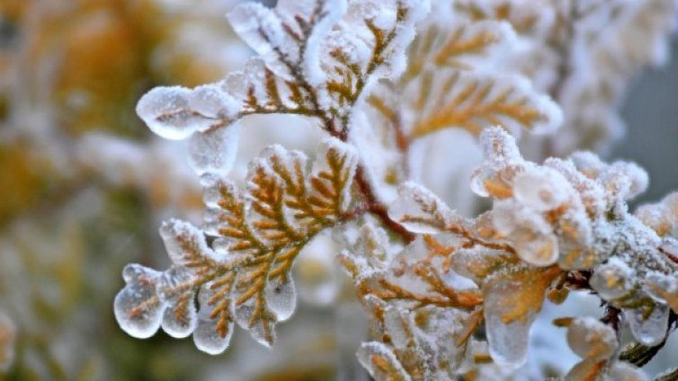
The true length of the cedar frond near (240, 249), not its pixel size, is six centimetres.
The cedar frond near (240, 249) has a width of three centimetres.
The true width of the clear ice shell near (504, 332) is one centimetre.
Of the clear ice shell near (504, 332) and the brown stem near (379, 207), the one farther from the camera is the brown stem.
The real width of the ice coating near (172, 113) is roughly one centimetre.
